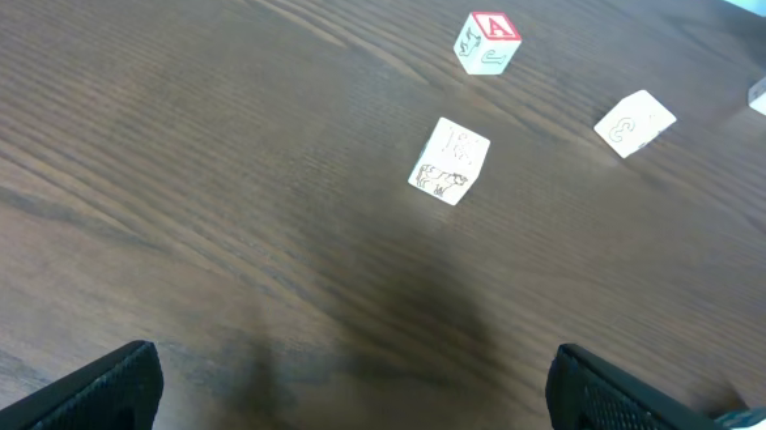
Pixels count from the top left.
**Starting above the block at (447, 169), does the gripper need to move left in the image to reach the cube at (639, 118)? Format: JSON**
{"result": "no"}

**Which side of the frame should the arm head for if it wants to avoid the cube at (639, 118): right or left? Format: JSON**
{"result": "left"}

